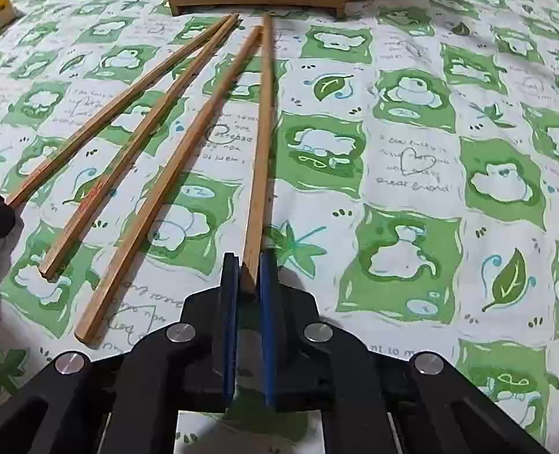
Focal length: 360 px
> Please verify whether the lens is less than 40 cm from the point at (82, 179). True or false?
True
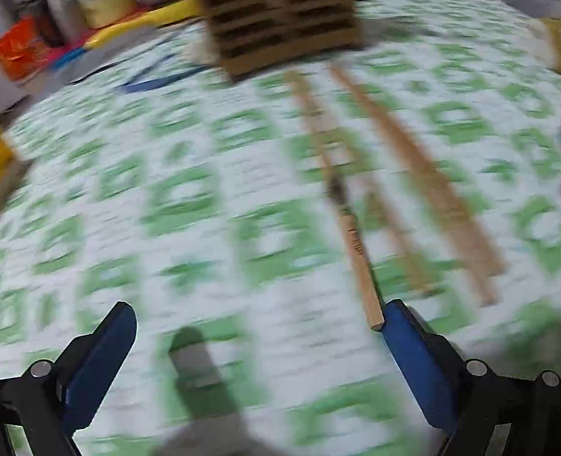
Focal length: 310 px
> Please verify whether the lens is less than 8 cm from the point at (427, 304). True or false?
False
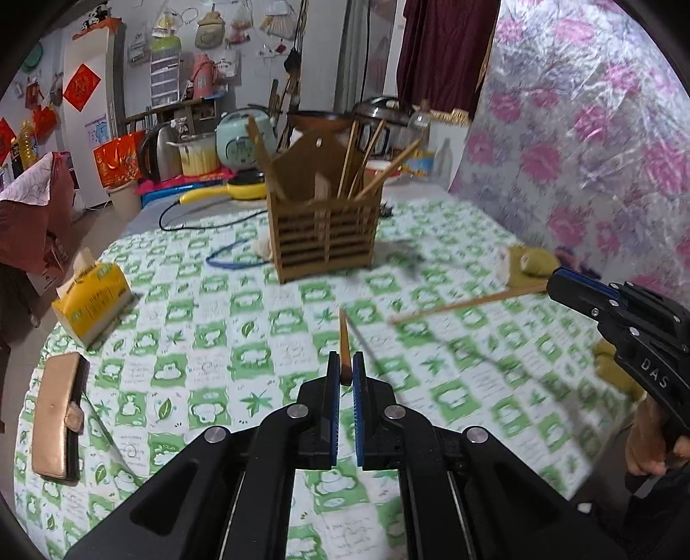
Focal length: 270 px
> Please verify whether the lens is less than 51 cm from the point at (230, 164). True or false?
False
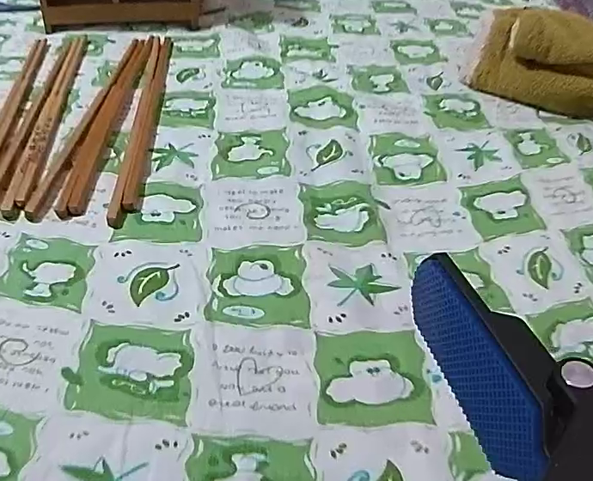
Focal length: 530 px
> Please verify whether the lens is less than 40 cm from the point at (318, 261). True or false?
True
